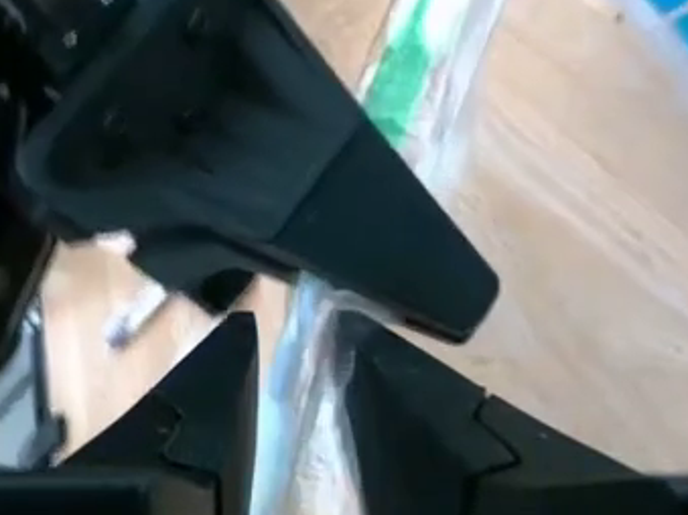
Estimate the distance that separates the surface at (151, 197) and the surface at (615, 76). about 8.9in
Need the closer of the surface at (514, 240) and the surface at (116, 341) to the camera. the surface at (514, 240)
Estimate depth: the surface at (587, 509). about 1.9in
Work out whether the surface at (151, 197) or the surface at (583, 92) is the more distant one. the surface at (583, 92)
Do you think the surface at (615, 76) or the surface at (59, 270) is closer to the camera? the surface at (615, 76)
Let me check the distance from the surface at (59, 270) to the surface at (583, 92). about 16.8in
